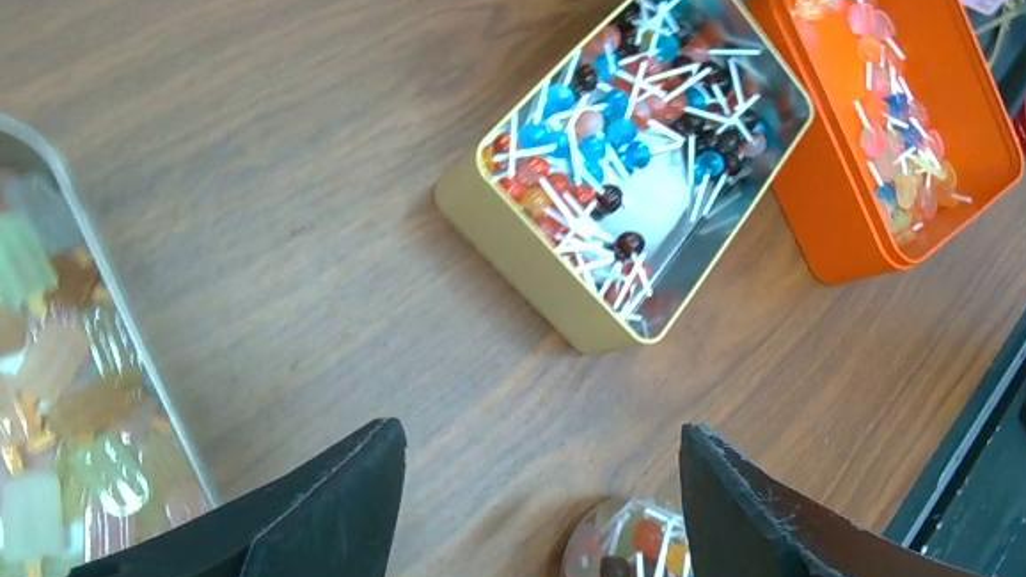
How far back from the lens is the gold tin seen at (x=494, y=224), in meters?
0.297 m
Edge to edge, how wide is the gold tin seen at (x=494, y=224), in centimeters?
12.6 cm
